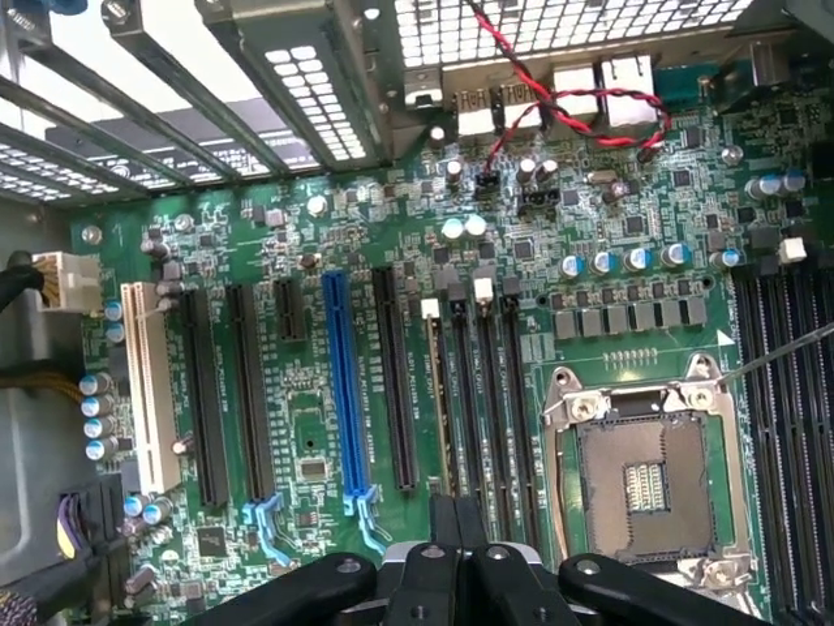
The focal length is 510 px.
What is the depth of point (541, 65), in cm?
18.3
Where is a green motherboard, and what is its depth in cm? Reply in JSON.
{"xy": [378, 227], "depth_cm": 21.6}
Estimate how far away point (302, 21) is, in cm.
11.1
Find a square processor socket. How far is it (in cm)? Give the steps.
Position in the image: (644, 462)
Edge pixels: (641, 416), (652, 561)
Size in pixels = √((652 − 641)² + (561 − 416)²) = 145 px
True size ≈ 5.8 cm
Depth = focal length × true size / size in pixels = 510 × 5.8 / 145 = 20.4 cm
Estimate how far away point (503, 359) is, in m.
0.21
